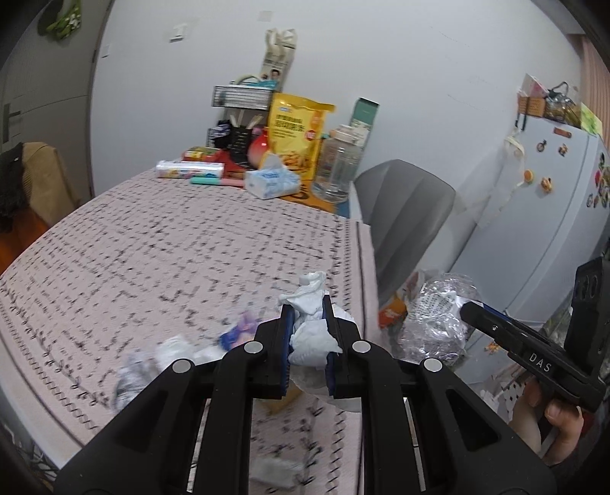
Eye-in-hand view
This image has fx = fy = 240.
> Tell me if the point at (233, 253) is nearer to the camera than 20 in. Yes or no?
yes
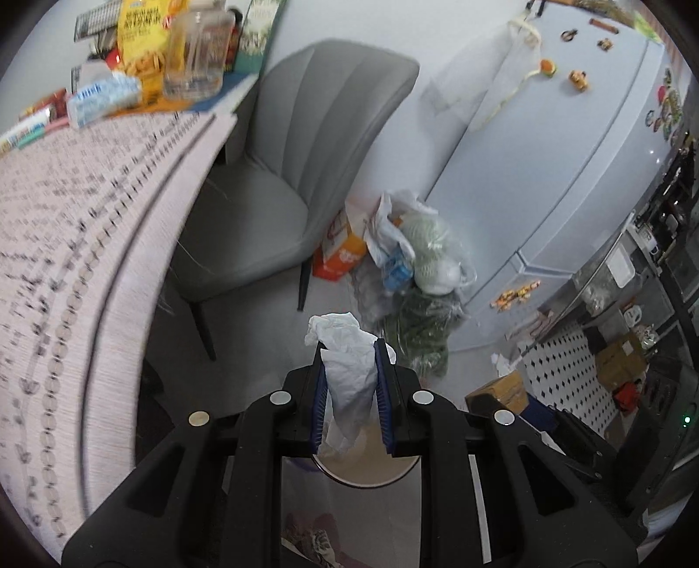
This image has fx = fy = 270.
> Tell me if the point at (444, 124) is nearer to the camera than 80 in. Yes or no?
yes
